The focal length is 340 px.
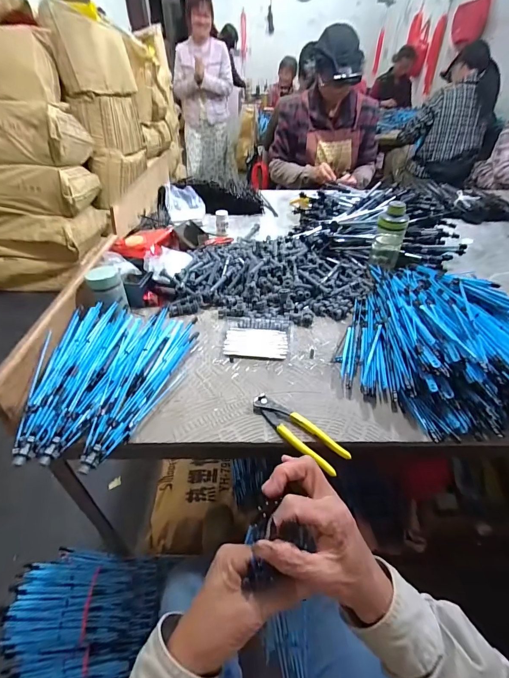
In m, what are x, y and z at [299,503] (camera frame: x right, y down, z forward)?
(0.036, 0.134, 0.276)

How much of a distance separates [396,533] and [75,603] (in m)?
0.815

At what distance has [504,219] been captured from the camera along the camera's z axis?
1.061 m

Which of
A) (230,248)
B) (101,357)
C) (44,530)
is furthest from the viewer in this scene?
(44,530)

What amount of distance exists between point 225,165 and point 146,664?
2810 mm

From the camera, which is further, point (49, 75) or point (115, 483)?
point (49, 75)

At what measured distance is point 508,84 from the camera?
6.523ft

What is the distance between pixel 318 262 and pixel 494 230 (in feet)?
2.110

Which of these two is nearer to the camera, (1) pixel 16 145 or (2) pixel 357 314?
(2) pixel 357 314

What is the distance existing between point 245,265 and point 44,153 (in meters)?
1.548

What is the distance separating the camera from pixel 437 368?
1.684 feet

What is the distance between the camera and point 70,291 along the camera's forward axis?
64.9cm

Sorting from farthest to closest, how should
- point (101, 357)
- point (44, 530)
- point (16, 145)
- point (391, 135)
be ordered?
1. point (391, 135)
2. point (16, 145)
3. point (44, 530)
4. point (101, 357)

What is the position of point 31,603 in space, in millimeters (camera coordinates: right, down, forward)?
(-441, 525, 676)

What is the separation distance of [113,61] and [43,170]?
733mm

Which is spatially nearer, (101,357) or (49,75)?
(101,357)

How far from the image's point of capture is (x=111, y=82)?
6.184 ft

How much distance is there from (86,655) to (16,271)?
6.454ft

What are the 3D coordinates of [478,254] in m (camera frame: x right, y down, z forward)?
(0.655, -0.246, 0.982)

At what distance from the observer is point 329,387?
0.593 meters

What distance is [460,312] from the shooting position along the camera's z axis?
0.576 m

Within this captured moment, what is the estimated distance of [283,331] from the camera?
2.238 feet

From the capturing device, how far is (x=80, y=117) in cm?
188.3
